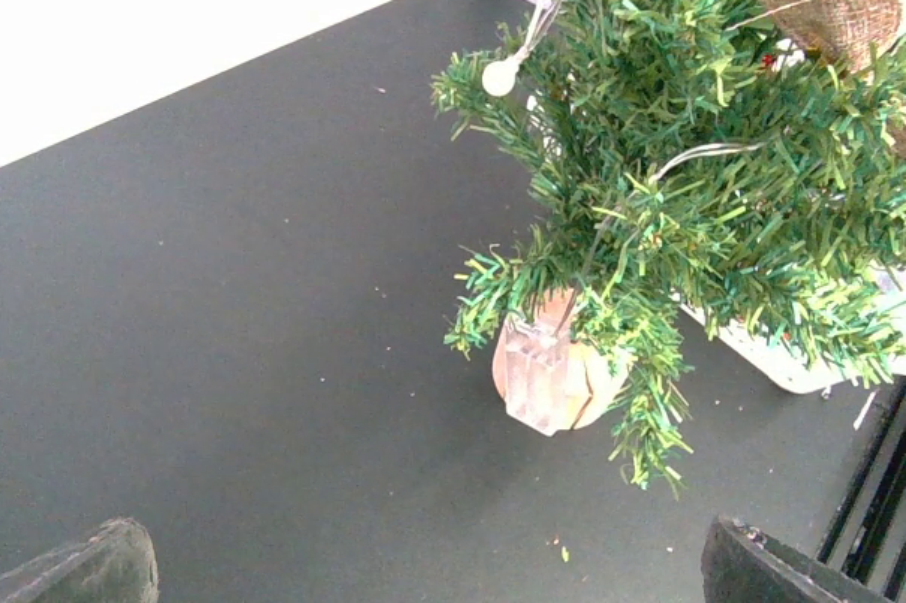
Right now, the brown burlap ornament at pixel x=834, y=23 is 19.2cm from the gripper tips.
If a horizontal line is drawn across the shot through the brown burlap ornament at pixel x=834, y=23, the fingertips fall below it.
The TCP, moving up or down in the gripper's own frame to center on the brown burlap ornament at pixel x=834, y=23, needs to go 8.4cm up.
